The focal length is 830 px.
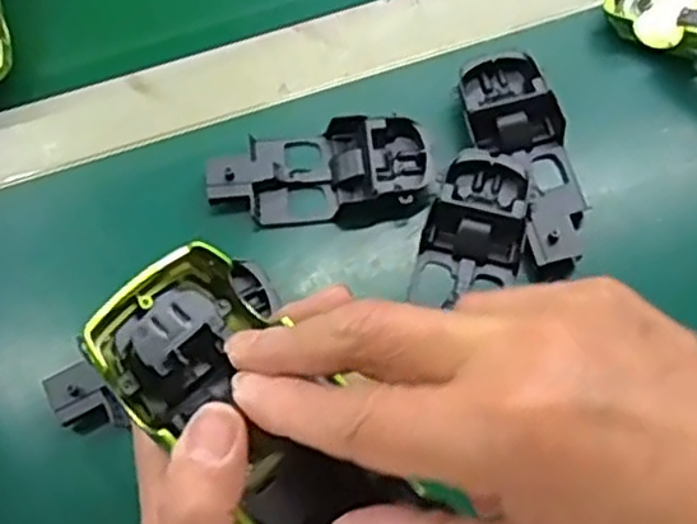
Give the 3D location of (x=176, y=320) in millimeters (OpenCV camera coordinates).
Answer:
(-54, 18, 259)

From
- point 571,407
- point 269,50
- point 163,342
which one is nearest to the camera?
point 571,407

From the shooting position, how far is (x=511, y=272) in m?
0.366

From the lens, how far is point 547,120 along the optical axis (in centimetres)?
38.5

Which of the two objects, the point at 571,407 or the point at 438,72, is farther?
the point at 438,72

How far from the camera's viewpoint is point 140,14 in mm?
1102

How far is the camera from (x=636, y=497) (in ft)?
0.611

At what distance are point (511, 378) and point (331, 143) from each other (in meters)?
0.217

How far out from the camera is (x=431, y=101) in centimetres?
40.9

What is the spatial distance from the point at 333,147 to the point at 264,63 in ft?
0.193

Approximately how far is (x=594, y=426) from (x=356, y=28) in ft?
0.914

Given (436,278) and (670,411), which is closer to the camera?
(670,411)

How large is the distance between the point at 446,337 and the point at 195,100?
9.27 inches

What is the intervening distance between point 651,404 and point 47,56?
3.458ft

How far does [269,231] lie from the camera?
0.377 metres

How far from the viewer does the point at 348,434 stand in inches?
8.39

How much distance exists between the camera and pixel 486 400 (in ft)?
0.635

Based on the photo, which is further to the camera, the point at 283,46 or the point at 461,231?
the point at 283,46

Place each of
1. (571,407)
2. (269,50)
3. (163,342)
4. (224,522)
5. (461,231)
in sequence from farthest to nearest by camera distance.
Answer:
1. (269,50)
2. (461,231)
3. (163,342)
4. (224,522)
5. (571,407)

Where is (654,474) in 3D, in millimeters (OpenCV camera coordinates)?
(67, 46, 187)

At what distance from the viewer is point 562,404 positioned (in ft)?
0.614

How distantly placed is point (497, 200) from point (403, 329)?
6.85 inches

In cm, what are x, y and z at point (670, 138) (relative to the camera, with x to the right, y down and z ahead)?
(15.3, -5.9, 40.0)
